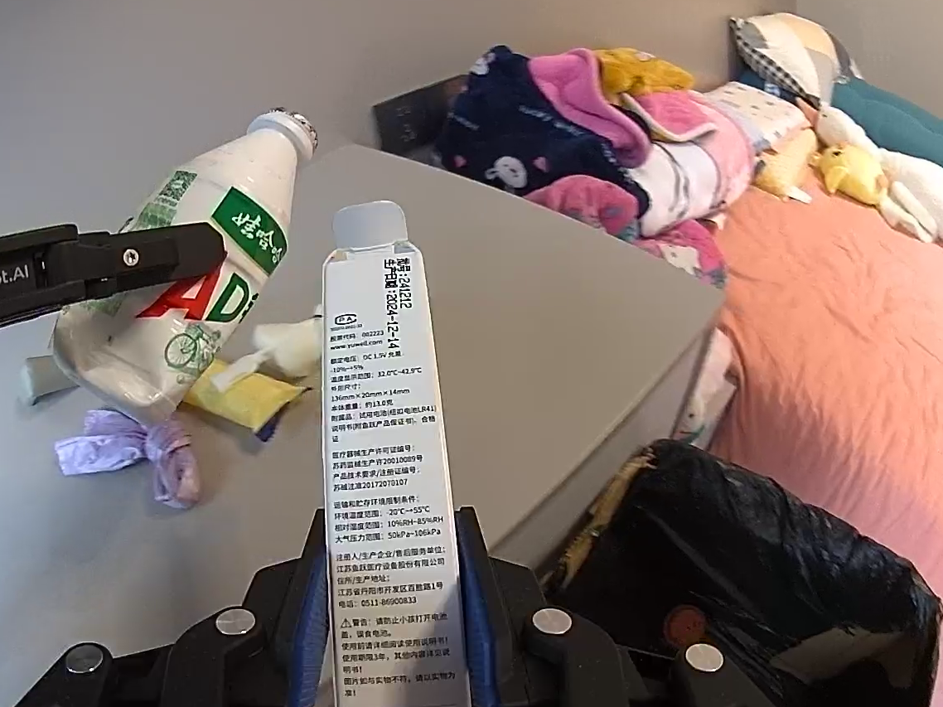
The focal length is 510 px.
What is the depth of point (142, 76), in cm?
39.9
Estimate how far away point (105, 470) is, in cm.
31.4
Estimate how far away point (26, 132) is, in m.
0.353
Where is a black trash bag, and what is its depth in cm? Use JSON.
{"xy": [705, 554], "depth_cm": 36.0}
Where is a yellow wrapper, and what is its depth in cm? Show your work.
Location: (258, 397)
Endpoints: (232, 421), (254, 373)
Apparent size = √((254 - 232)² + (421 - 373)²) = 53 px
True size ≈ 3.3 cm
Depth = focal length · true size / apparent size = 510 · 3.3 / 53 = 31.8 cm
